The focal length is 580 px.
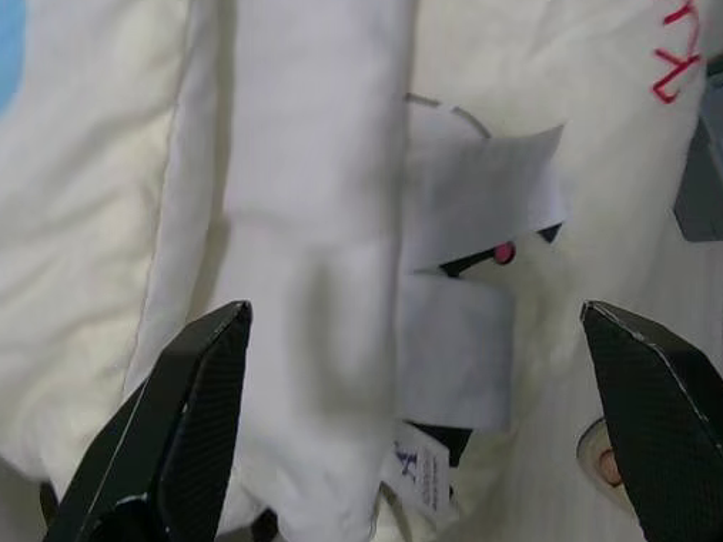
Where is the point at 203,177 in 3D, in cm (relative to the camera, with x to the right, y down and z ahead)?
(-5.2, -3.1, 19.0)

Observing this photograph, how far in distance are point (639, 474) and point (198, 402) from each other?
0.070 metres

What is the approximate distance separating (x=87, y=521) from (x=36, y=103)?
14.9cm

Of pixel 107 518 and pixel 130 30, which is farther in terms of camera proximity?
pixel 130 30

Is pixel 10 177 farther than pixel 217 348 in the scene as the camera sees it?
Yes

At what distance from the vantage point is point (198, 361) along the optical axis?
88 millimetres

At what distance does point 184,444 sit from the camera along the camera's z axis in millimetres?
77

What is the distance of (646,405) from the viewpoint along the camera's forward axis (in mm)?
89

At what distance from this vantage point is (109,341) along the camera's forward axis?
17.7cm

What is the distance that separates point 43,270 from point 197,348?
112mm

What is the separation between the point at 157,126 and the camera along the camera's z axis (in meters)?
0.176

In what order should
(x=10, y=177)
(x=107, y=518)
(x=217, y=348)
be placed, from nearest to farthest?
1. (x=107, y=518)
2. (x=217, y=348)
3. (x=10, y=177)

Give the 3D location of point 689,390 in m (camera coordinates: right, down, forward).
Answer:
(0.045, 0.016, 0.079)

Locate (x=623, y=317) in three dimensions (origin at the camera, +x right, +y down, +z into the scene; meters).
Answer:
(0.048, 0.009, 0.105)

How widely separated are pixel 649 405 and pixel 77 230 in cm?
16.1

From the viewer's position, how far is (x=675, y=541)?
0.270 feet

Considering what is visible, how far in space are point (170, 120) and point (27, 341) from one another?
8.1 centimetres

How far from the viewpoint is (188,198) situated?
18.5cm

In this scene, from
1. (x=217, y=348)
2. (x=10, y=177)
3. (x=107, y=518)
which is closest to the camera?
(x=107, y=518)

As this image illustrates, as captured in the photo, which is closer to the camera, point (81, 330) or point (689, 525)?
point (689, 525)

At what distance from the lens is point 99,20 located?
172 mm

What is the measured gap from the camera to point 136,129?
0.174m

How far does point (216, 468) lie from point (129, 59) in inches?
5.32
